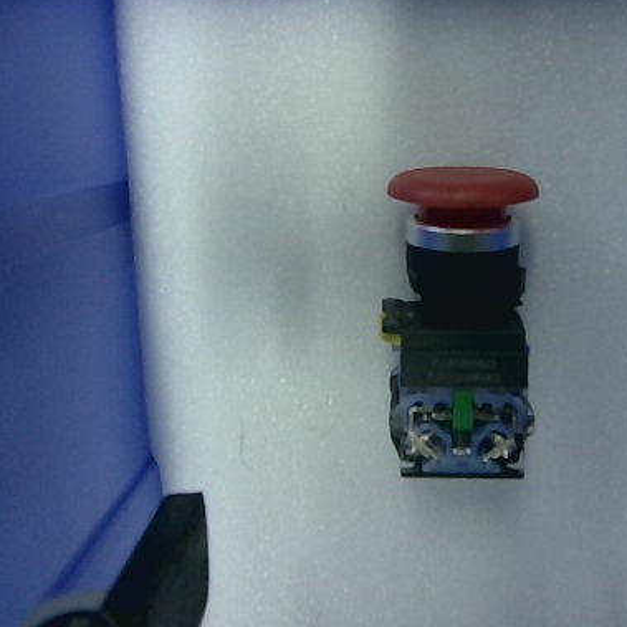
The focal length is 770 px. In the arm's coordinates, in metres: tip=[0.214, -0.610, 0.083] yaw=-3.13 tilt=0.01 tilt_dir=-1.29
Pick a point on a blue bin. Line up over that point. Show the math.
Blue bin: pixel (7, 482)
Going straight down, the gripper lands at: (437, 439)
Error right in the picture ≈ -0.088 m
Error up in the picture ≈ 0.010 m, after correcting for the viewing angle (in raw pixels, the point is below the landing spot)
Picture right, in the arm's axes = (cos(yaw), sin(yaw)) = (cos(-3.13), sin(-3.13)) = (-1.000, -0.012)
Picture up, in the arm's axes = (-sin(yaw), cos(yaw)) = (0.012, -1.000)
Move = error right × picture right + error up × picture up = -0.088 × (-1.000, -0.012) + 0.010 × (0.012, -1.000) = (0.088, -0.009) m
Goal = tip + move = (0.214, -0.610) + (0.088, -0.009) = (0.302, -0.619) m
Distance to move = √(0.088² + (-0.009)²) = 0.088 m
Lined up already (within 0.02 m)? 0.088 ≥ 0.02, so no
